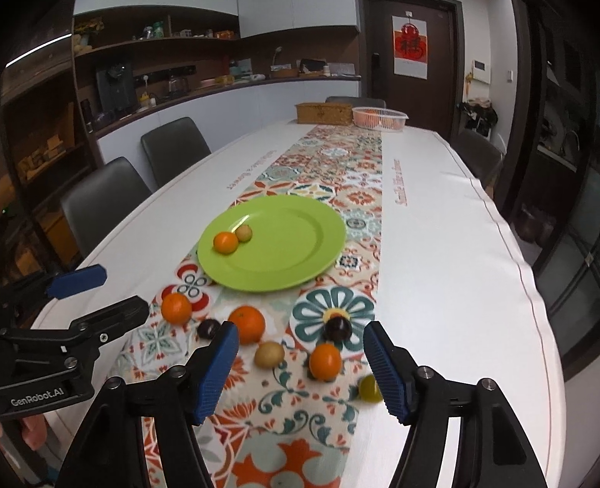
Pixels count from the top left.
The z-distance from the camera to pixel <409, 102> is 73.6 inches.
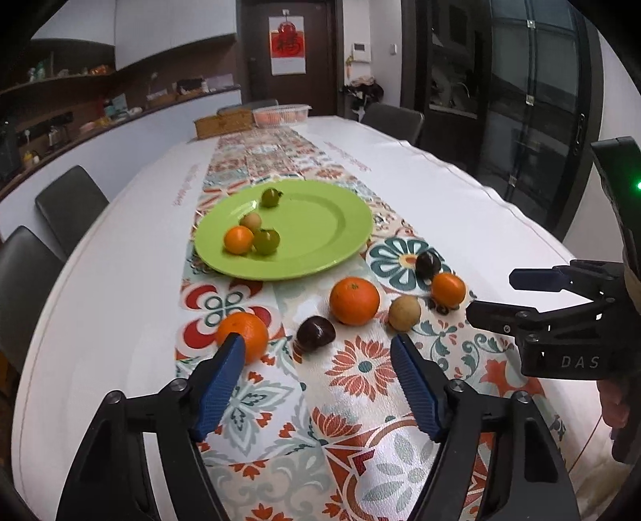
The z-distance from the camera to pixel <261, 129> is 35.4 inches.
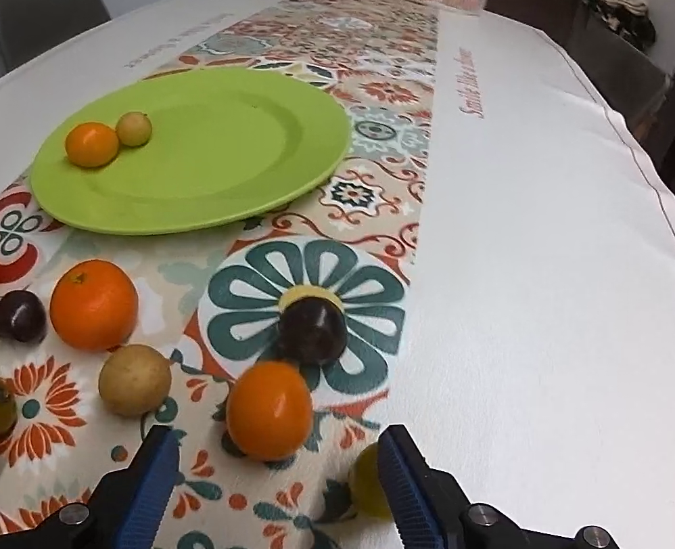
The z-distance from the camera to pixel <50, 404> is 5.5 inches.
